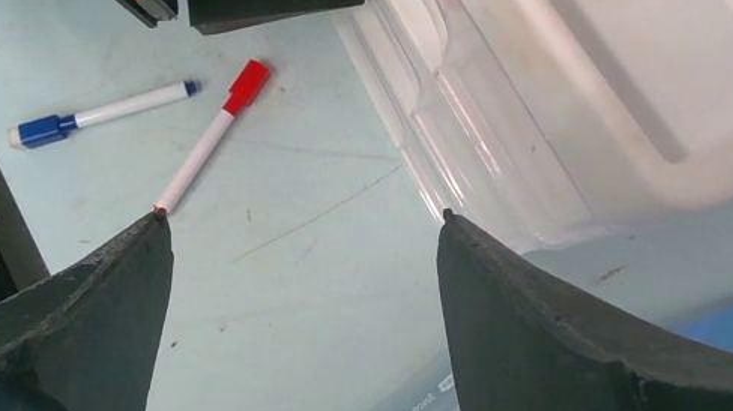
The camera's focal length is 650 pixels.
Operator: So in this frame, is the gripper off to the left or the right of the blue-capped marker located at (50, 129)?
Robot: right
Operator: Judging by the camera view, is the red-capped marker located at (254, 77) farther away than 500 mm from the gripper's fingertips, straight-line? Write 1 for yes and 0 for no.
Robot: 0
